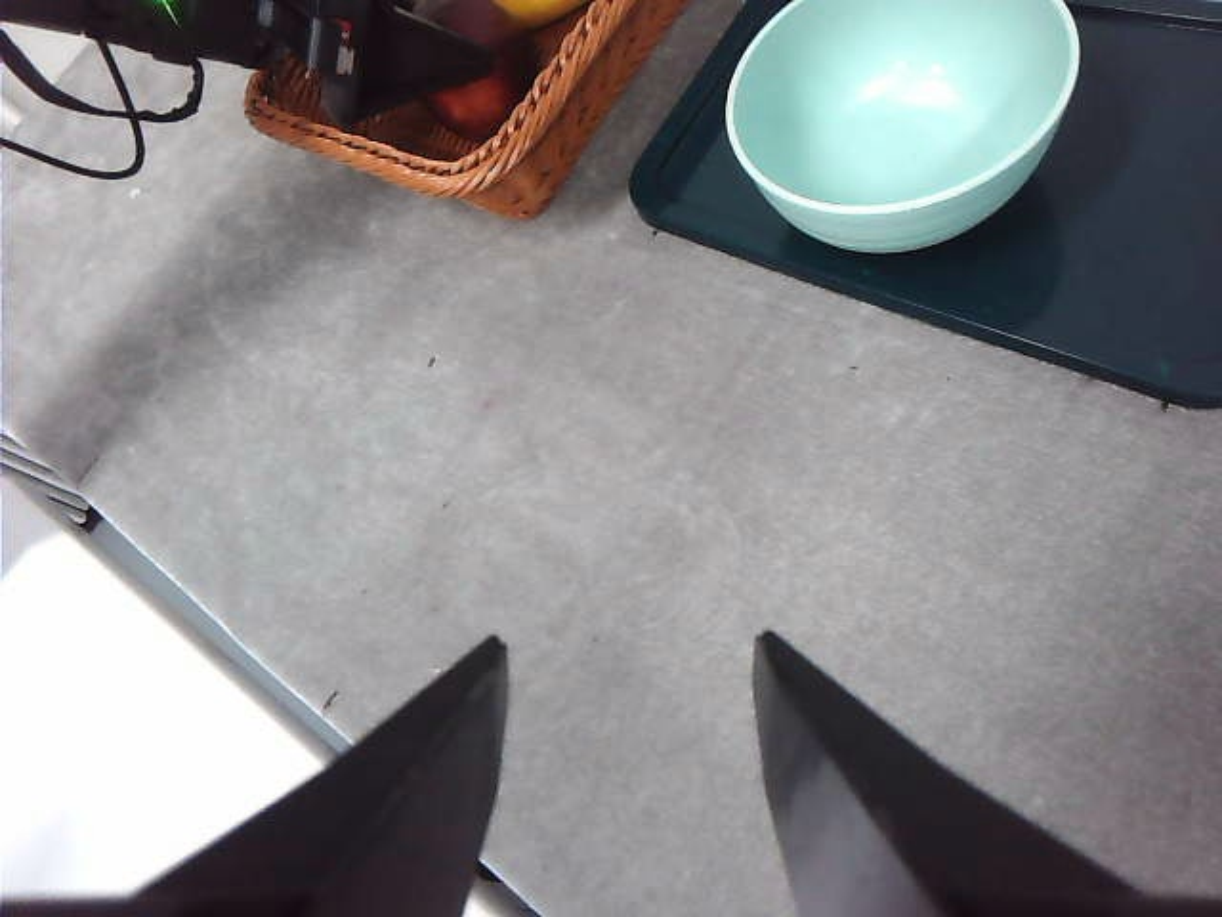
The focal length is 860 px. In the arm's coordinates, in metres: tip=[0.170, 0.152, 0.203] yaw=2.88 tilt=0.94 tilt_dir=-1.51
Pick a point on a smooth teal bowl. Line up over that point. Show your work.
Smooth teal bowl: pixel (888, 123)
Going straight down, the gripper lands at: (854, 810)
Offset right in the image ≈ 0.047 m
Offset up in the image ≈ 0.267 m
Image right, in the arm's axes = (cos(yaw), sin(yaw)) = (cos(2.88), sin(2.88)) = (-0.966, 0.259)
Image up, in the arm's axes = (-sin(yaw), cos(yaw)) = (-0.259, -0.966)
Move = offset right * image right + offset up * image up = 0.047 * (-0.966, 0.259) + 0.267 * (-0.259, -0.966) = (-0.115, -0.246) m
Goal = tip + move = (0.170, 0.152) + (-0.115, -0.246) = (0.055, -0.094) m
Length of the move = sqrt((-0.115)^2 + (-0.246)^2) = 0.272 m
Lined up before the move (within 0.02 m)? 0.272 >= 0.02, so no
